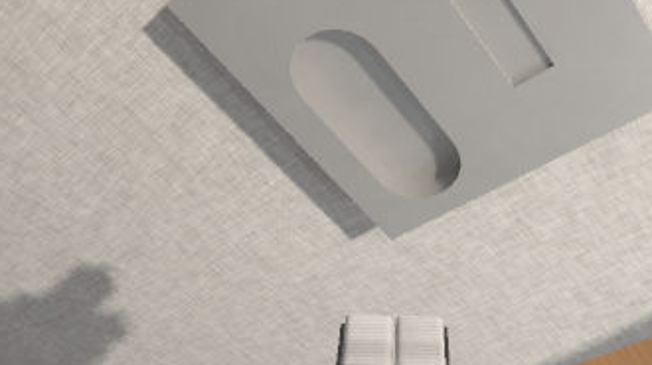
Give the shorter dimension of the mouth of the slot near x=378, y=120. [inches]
1.9

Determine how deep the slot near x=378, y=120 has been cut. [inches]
0.6

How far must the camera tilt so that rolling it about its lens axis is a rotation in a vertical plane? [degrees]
51

